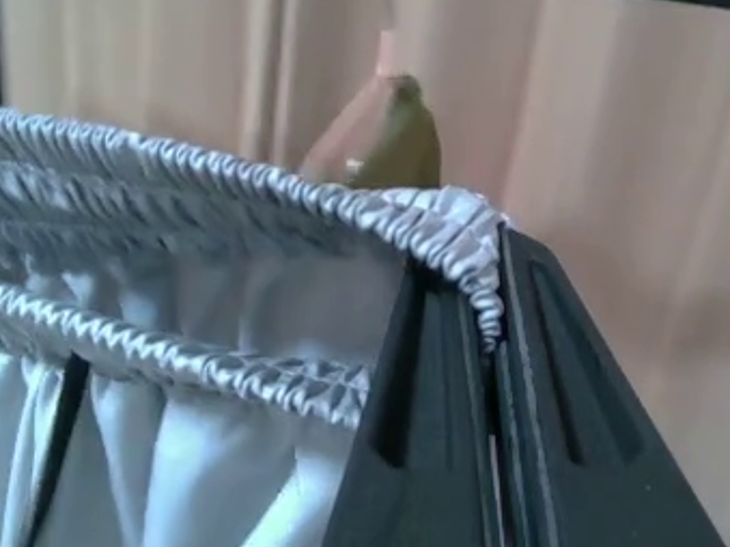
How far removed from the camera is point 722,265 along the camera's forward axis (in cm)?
60.2

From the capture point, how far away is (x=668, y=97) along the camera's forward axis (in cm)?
57.7

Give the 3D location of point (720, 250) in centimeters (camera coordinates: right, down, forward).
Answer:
(31.7, -2.0, 59.8)

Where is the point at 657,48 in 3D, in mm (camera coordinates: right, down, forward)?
(245, -189, 566)

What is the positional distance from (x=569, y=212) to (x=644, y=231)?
7.2 centimetres

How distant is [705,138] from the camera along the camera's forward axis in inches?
22.56

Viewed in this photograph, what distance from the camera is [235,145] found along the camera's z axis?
2.746ft

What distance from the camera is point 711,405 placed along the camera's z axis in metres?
0.647

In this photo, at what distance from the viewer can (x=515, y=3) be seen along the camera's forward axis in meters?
0.611

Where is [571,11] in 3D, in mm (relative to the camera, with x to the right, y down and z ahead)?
(179, -226, 590)

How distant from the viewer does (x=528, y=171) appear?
658 millimetres

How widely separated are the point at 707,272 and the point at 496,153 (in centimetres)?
22.4

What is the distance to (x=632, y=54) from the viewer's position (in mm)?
579

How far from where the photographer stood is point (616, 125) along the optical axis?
0.606m
